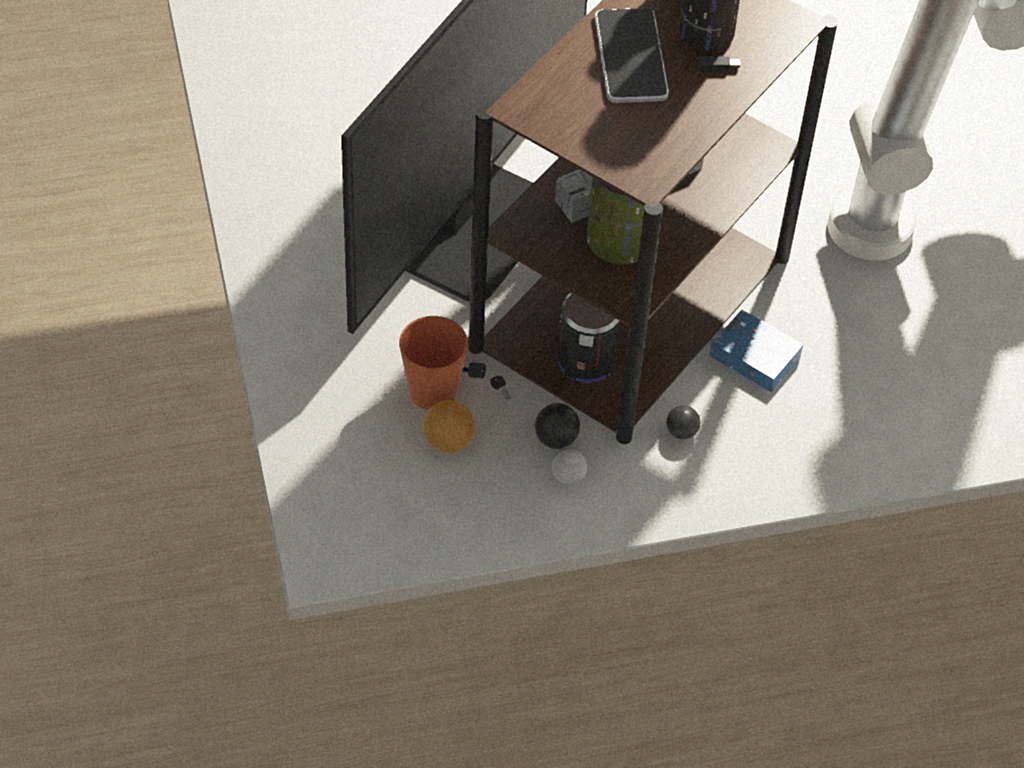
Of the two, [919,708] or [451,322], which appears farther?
[919,708]

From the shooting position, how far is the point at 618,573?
12.309 ft

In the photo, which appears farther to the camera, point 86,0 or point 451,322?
point 86,0

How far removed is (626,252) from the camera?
107.69 inches

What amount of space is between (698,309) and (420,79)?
53.6 cm

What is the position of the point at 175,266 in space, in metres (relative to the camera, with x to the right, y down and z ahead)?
(-0.598, -0.209, 4.104)

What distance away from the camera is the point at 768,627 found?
3.701m

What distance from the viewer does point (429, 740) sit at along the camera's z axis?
3.558 m

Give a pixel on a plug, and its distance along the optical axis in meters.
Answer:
[716, 63], 2.651 meters

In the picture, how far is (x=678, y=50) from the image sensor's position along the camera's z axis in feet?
8.785

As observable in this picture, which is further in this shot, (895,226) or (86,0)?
(86,0)

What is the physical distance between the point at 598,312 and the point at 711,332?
0.199 metres

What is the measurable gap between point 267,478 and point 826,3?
1.142 metres

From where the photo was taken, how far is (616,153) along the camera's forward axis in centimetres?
257.7

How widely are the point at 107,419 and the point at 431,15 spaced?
3.299ft

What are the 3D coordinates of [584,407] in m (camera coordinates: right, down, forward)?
(0.091, 0.029, 2.898)

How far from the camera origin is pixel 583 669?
3.643m

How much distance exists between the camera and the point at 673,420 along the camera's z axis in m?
2.854
